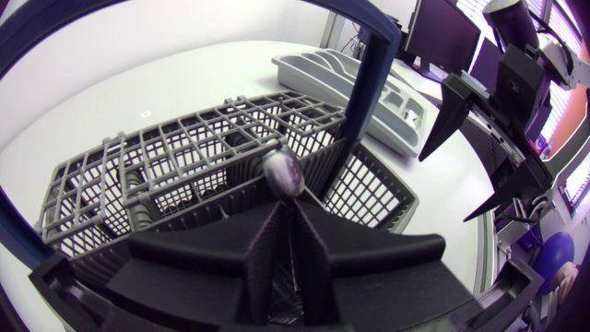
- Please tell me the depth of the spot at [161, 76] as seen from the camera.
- 16.2 inches
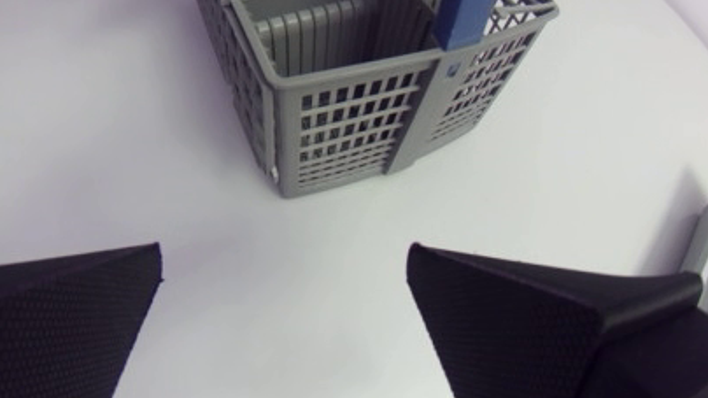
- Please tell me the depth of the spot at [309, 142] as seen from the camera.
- 6.9 inches
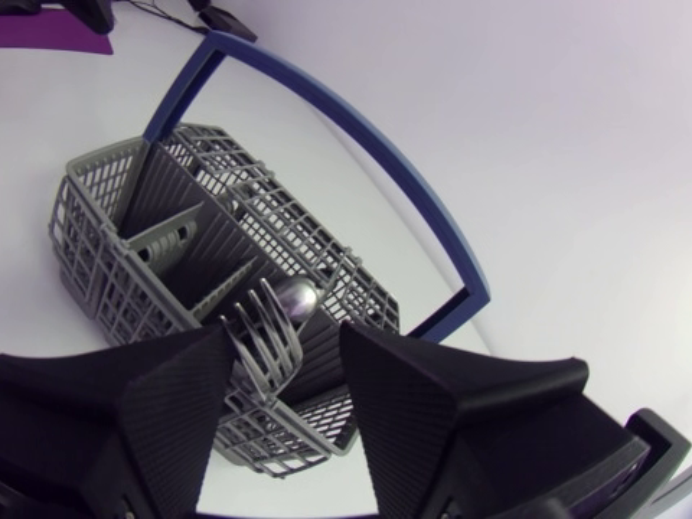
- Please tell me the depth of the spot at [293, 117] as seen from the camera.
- 28.4 inches
